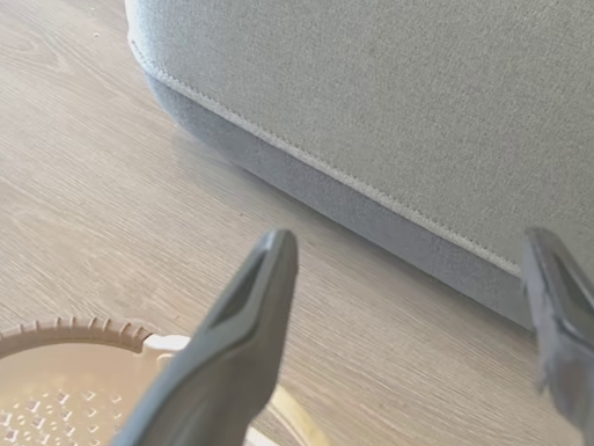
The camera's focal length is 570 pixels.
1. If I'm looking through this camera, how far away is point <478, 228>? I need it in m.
0.43 meters
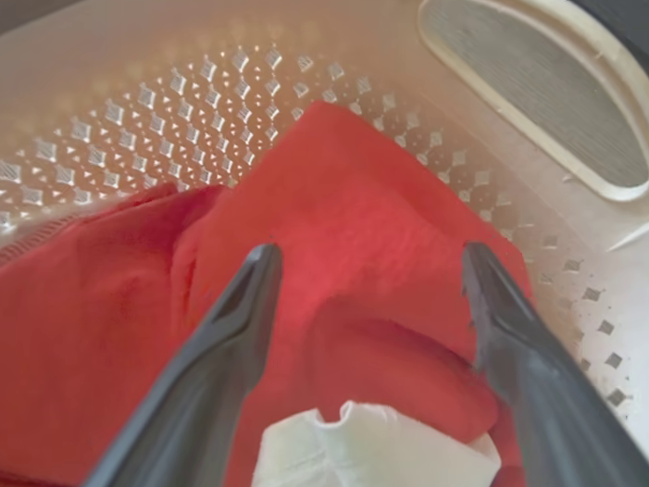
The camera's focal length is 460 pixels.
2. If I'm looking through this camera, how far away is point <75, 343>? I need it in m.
0.16 meters
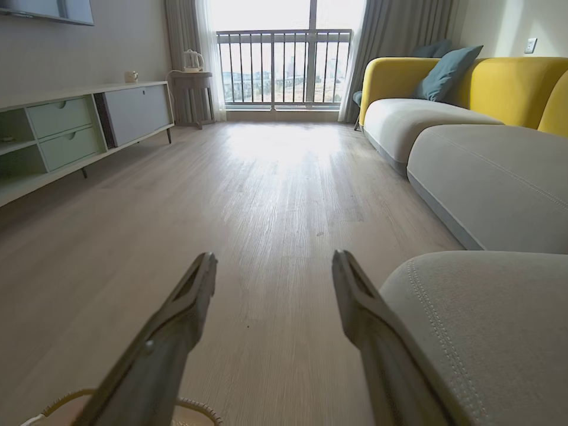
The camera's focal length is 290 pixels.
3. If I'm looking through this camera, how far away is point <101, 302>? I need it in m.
0.84 meters
